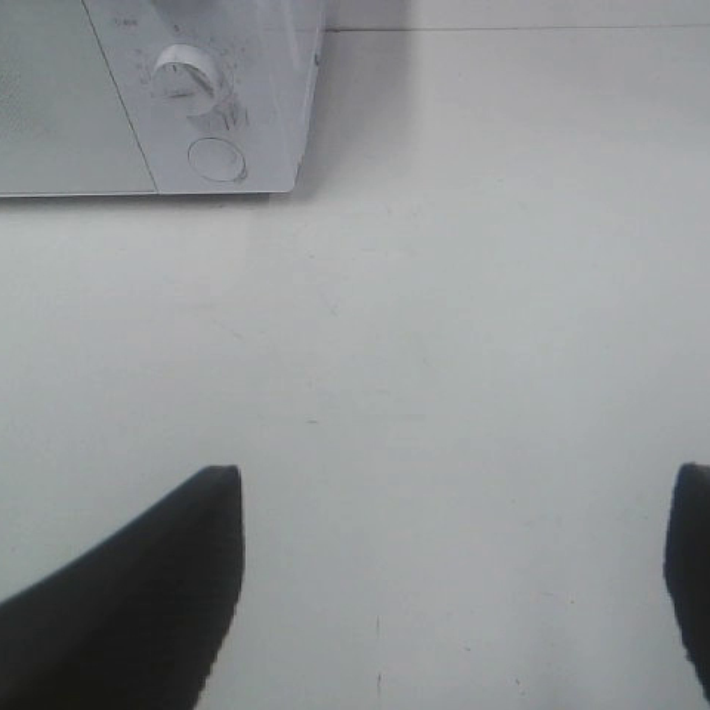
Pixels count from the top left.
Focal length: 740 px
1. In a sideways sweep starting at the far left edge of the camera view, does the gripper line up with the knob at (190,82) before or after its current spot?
Before.
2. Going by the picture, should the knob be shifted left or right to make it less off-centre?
Right.
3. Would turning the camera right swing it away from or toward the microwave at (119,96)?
Away from.
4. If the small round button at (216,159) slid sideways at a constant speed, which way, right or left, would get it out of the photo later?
Right.
